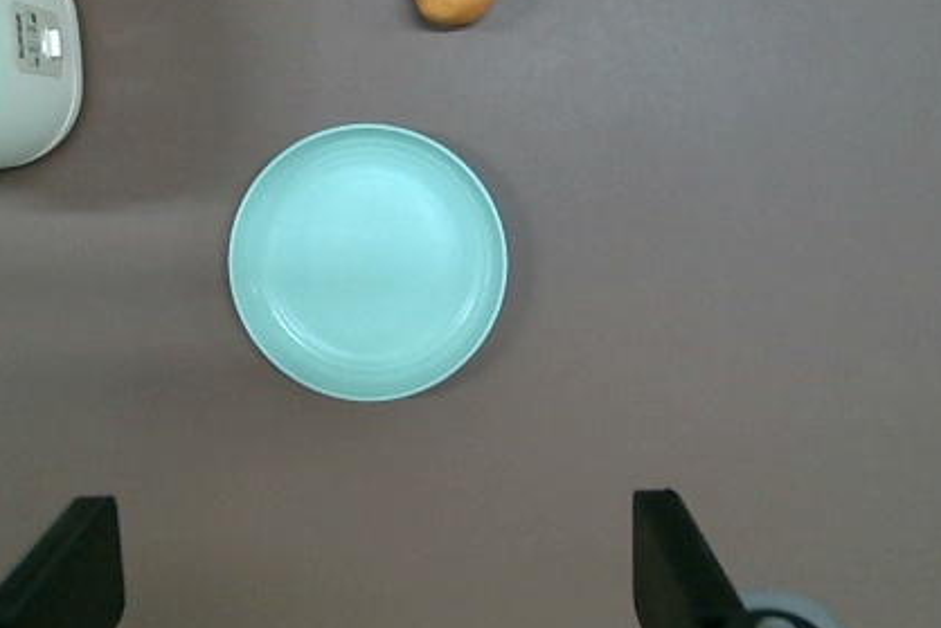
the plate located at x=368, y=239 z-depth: 24.9 inches
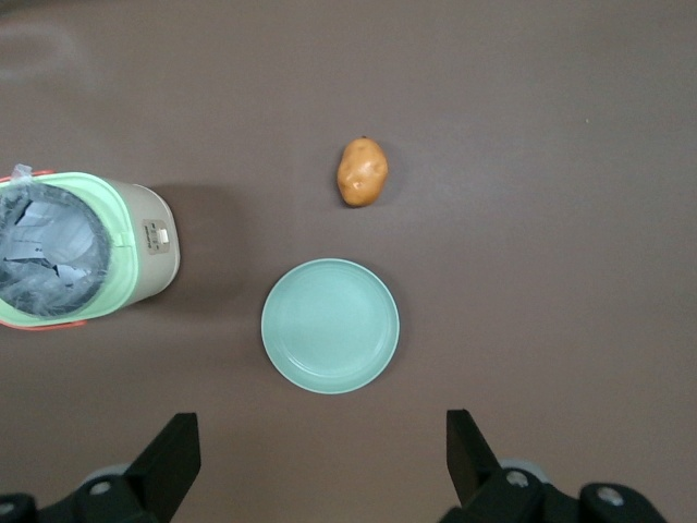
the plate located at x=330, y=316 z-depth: 24.4 inches
